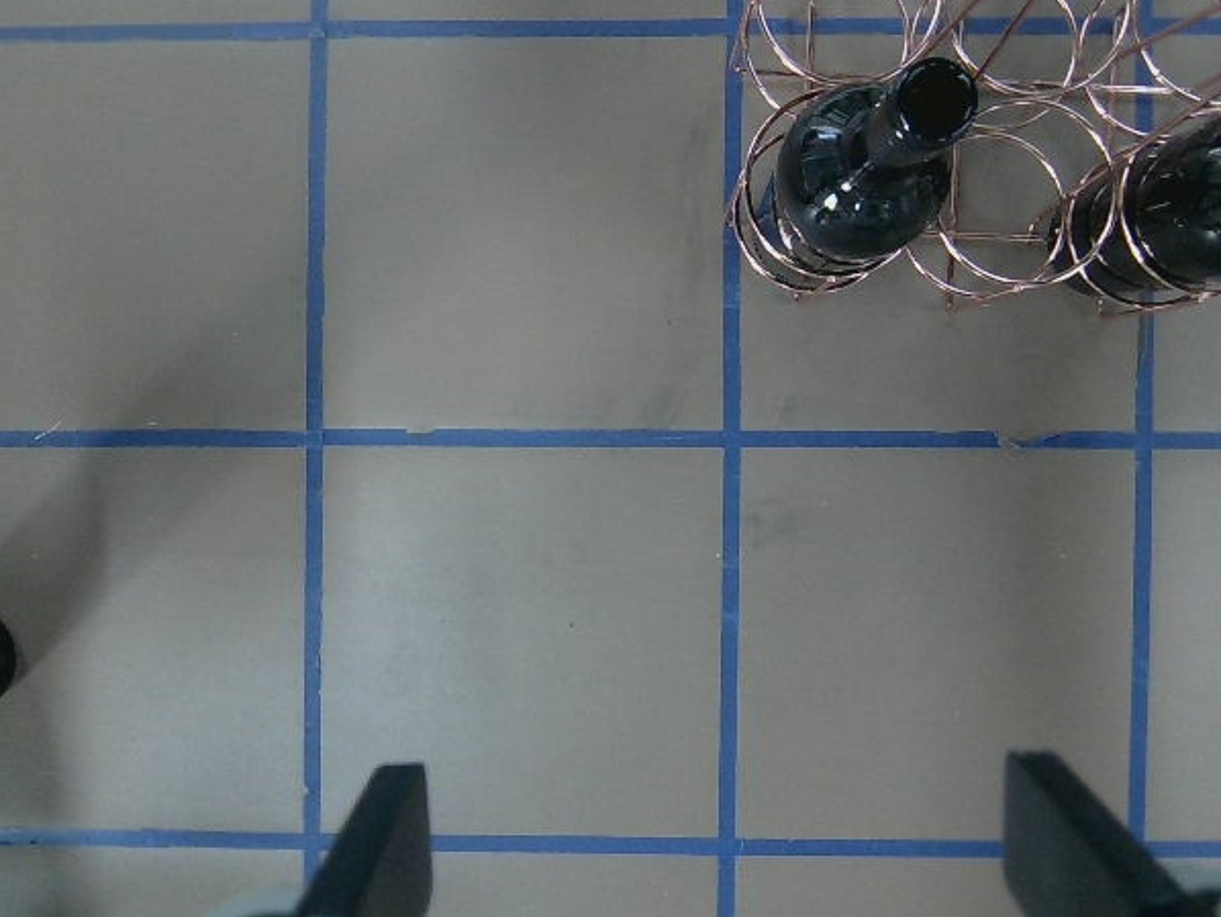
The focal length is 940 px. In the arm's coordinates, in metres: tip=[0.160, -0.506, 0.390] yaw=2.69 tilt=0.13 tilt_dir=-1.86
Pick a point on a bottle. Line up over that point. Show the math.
Bottle: pixel (860, 182)
Spot straight below the gripper: (679, 555)
Error right in the picture ≈ 0.069 m
Error up in the picture ≈ 0.159 m
Picture right, in the arm's axes = (cos(yaw), sin(yaw)) = (cos(2.69), sin(2.69)) = (-0.900, 0.436)
Picture up, in the arm's axes = (-sin(yaw), cos(yaw)) = (-0.436, -0.900)
Move = error right * picture right + error up * picture up = 0.069 * (-0.900, 0.436) + 0.159 * (-0.436, -0.900) = (-0.131, -0.113) m
Target = tip + move = (0.160, -0.506) + (-0.131, -0.113) = (0.029, -0.619) m
Distance to move = sqrt((-0.131)^2 + (-0.113)^2) = 0.173 m
Already lined up (within 0.02 m)? 0.173 >= 0.02, so no
